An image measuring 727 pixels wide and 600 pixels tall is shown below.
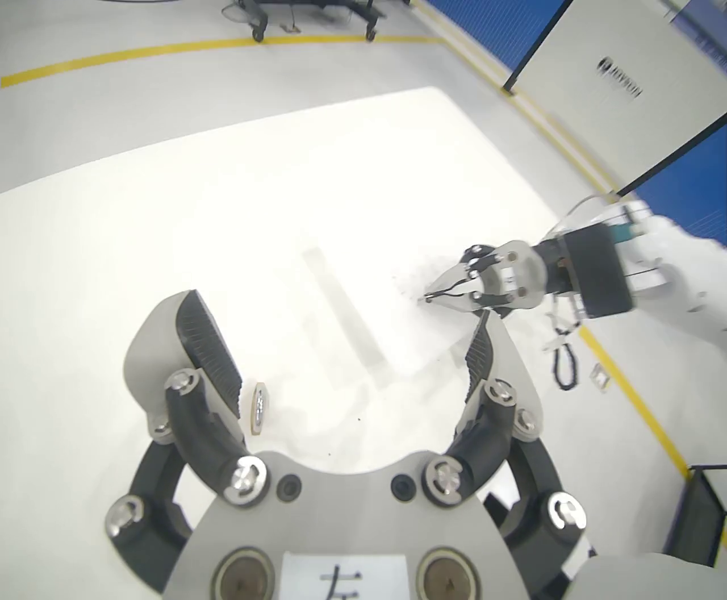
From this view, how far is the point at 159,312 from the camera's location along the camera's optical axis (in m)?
0.093

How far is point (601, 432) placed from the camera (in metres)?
1.260

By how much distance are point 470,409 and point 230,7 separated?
2781mm

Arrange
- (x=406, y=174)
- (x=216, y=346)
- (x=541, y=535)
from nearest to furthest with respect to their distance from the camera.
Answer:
(x=541, y=535), (x=216, y=346), (x=406, y=174)

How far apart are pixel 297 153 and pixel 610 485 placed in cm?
185.4

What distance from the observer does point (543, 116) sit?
2.370 m

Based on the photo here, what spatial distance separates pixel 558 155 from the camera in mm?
2349

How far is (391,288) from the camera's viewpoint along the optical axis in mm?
370

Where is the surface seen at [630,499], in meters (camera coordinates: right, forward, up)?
(1.337, 1.168, -0.962)

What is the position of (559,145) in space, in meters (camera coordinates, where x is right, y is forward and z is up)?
(1.938, 2.445, 1.463)

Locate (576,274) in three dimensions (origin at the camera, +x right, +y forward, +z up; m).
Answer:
(0.173, 0.205, 0.020)

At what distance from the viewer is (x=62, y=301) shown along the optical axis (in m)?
0.242

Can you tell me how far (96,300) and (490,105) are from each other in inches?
118.30

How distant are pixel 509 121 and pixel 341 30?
1.575m

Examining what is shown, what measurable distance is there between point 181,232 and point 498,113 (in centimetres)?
288.4

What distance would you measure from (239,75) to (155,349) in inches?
78.82

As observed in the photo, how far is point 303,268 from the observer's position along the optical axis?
0.340 metres

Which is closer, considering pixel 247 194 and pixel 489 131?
pixel 247 194

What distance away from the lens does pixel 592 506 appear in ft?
3.610

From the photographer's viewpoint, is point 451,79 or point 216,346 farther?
point 451,79

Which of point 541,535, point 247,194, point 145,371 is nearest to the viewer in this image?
point 541,535

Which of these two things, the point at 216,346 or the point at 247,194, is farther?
the point at 247,194

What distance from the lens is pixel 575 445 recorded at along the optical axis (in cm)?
119.1
